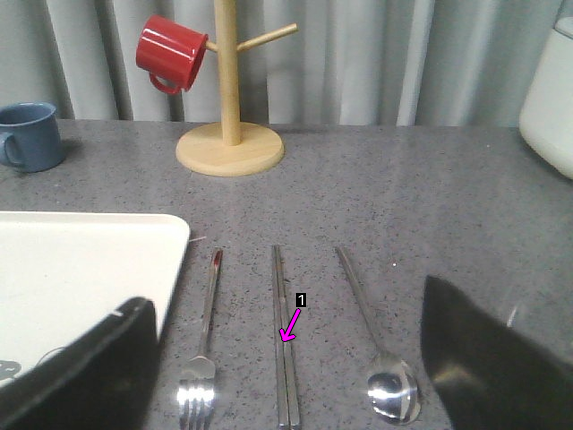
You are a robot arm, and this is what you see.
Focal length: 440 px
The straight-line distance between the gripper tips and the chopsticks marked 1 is 246 millimetres.
